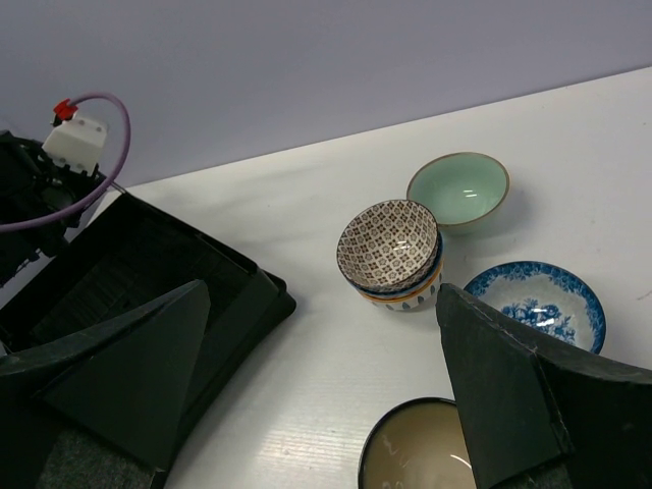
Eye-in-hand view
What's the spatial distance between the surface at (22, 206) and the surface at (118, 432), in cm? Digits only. 44
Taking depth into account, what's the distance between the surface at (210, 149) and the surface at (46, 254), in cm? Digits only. 42
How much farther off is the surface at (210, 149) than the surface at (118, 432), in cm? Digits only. 71
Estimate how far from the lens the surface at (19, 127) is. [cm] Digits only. 82
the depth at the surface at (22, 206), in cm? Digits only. 42
